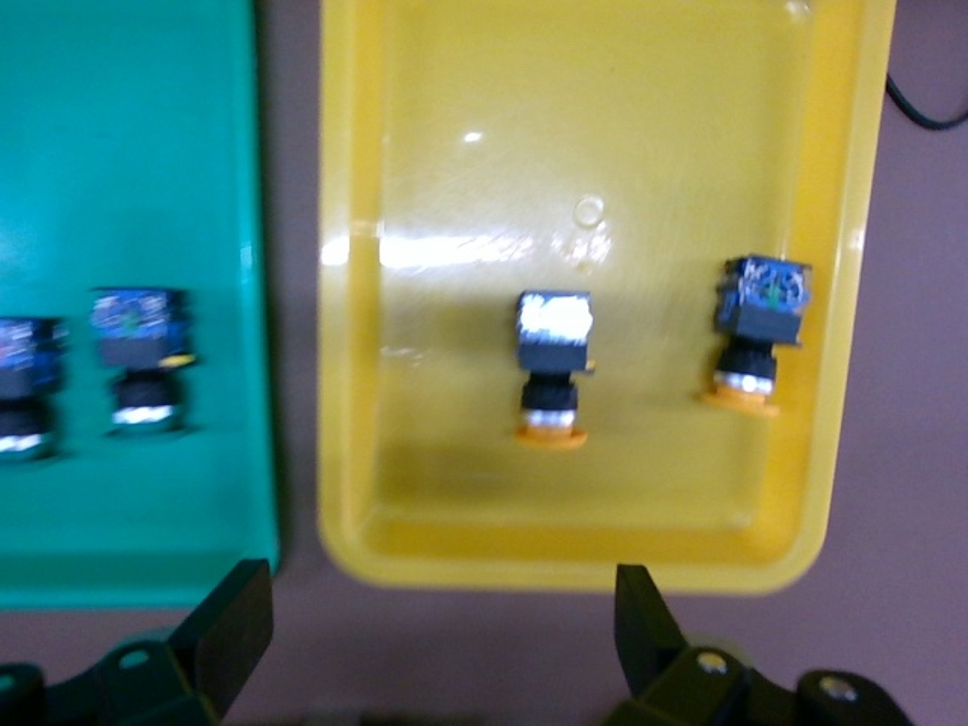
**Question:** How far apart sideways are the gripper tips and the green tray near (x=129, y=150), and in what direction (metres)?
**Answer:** 0.171 metres to the left

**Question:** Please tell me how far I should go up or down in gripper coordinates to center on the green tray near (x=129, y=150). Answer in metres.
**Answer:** 0.153 metres up

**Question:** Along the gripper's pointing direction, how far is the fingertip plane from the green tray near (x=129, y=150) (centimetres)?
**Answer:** about 15.3 centimetres

